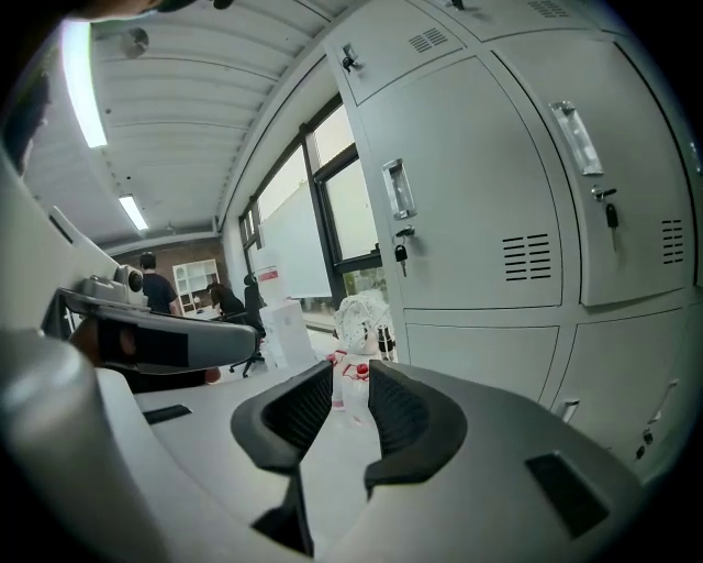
depth order the spot at (308, 343) vs the key seen at (403, 256) - farther: The spot at (308, 343)
the spot at (408, 300) camera depth: 0.30 metres
deeper of the spot at (442, 133) and the spot at (244, 198): The spot at (244, 198)
line length the key seen at (403, 256) to the spot at (341, 186): 1.25 metres
real distance the spot at (442, 133) to the spot at (308, 343): 1.52 metres
dist the spot at (244, 198) to the spot at (408, 300): 3.33 metres
point-to-point distance the spot at (347, 293)–the spot at (303, 340): 0.58 metres
camera range to the spot at (341, 186): 1.27 metres
